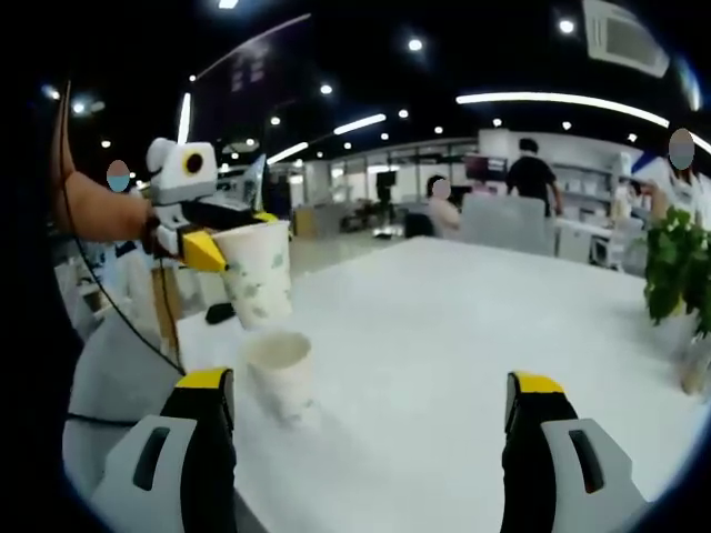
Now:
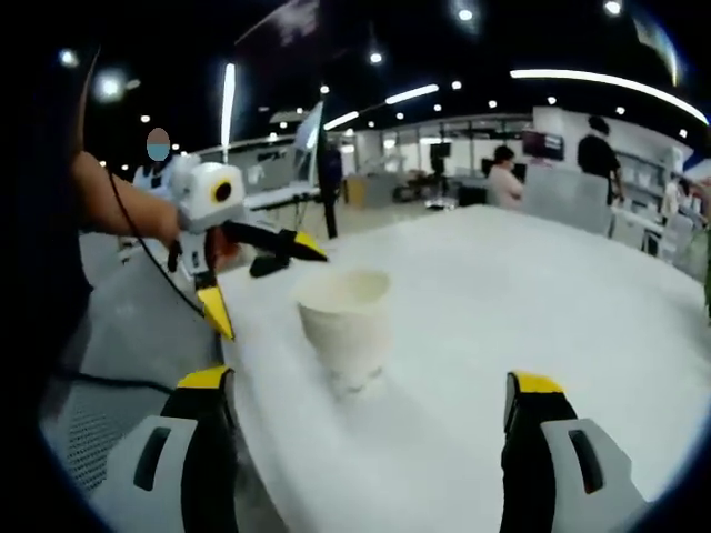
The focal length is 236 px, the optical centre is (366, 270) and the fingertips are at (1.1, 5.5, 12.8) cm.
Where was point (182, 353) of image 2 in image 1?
[156, 394]
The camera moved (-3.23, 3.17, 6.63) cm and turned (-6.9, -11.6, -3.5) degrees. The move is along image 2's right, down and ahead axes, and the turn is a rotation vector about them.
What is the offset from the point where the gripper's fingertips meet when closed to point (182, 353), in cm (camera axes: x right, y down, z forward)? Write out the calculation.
Same point in image 1: (156, 394)
Lens distortion: too large to triangulate
Estimated depth ~ 21.0 cm
Right of the camera ~ -22.5 cm
Down from the camera ~ 10.2 cm
From the fingertips = (right, down, depth) - fingertips = (-22.5, 10.2, 21.0) - (1.1, 5.5, 12.8) = (-23.6, 4.7, 8.2) cm
Would the fingertips close on that exact spot? no
